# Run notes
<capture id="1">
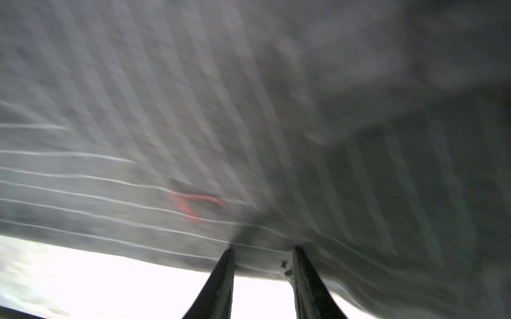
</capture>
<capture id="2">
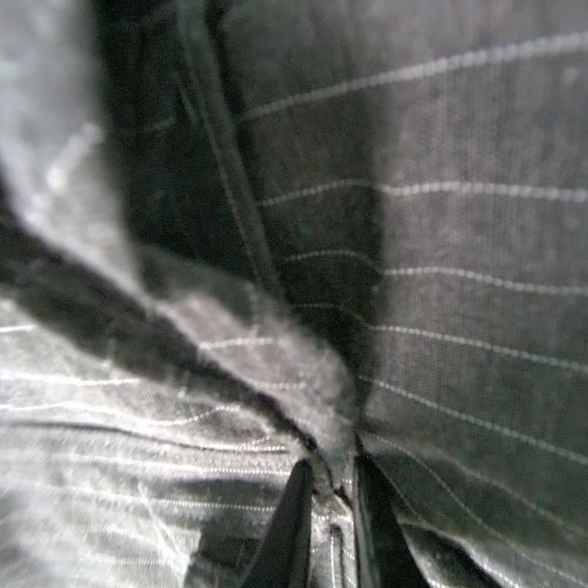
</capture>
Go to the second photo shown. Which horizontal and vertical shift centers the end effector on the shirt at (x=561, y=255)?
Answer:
Right: 3.5 centimetres / up: 7.0 centimetres
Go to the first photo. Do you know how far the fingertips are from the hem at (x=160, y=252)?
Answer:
~6.7 centimetres
